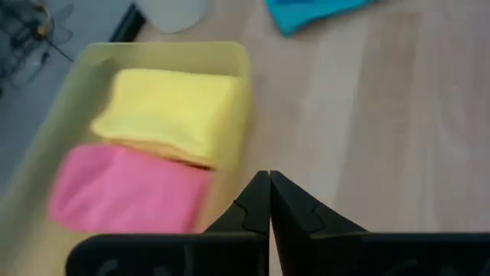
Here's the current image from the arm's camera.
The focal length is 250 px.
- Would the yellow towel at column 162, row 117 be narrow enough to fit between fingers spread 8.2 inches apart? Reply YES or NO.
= YES
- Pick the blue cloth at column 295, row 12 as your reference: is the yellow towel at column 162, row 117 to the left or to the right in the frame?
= left
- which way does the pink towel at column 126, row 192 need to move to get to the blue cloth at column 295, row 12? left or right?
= right
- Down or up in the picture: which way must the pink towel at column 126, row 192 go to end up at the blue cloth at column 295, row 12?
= up
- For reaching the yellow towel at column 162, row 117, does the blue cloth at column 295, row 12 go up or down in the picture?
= down
